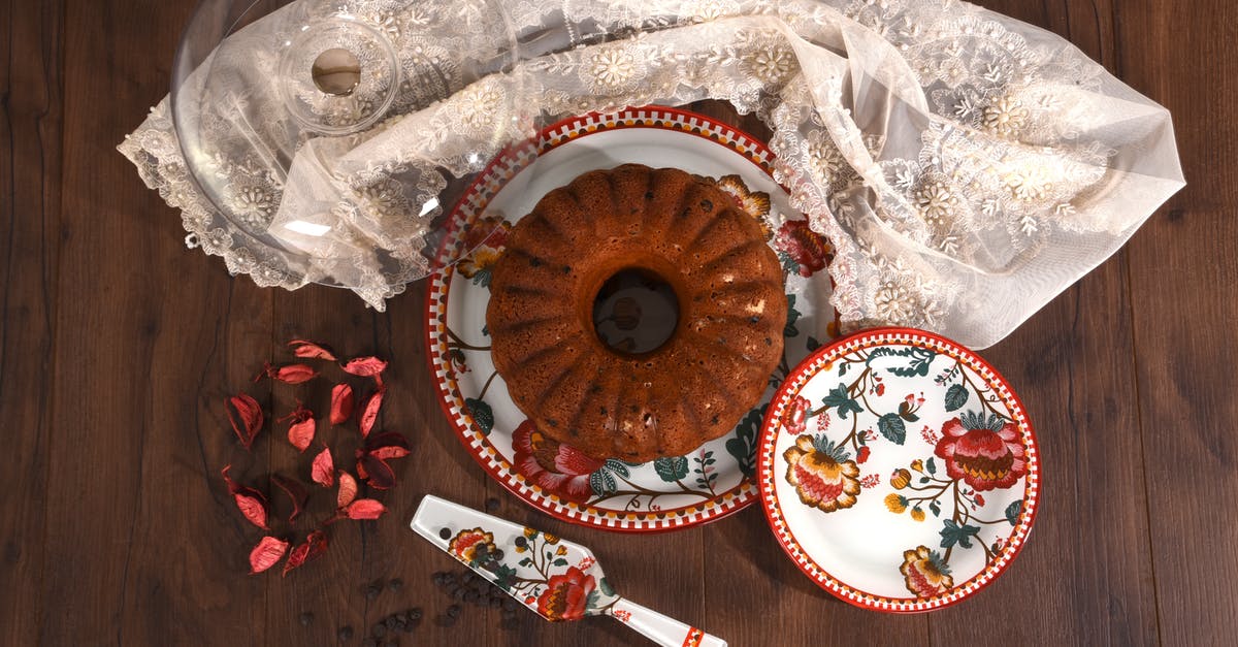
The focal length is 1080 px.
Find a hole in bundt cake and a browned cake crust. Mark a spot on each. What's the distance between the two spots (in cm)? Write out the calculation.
Hole in bundt cake: at (636, 312), depth ~ 77.4 cm
Browned cake crust: at (664, 374), depth ~ 71.1 cm
Difference in the image plane ~ 4.5 cm
Depth difference = 77.4 - 71.1 = 6.3 cm
Total distance = sqrt(difference in the image plane**2 + depth difference**2) = sqrt(4.5**2 + 6.3**2) = 7.7 cm
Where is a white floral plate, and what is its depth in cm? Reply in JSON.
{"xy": [470, 297], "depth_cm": 78.8}
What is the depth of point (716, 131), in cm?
78.2
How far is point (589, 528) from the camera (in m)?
0.80
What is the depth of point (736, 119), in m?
0.81
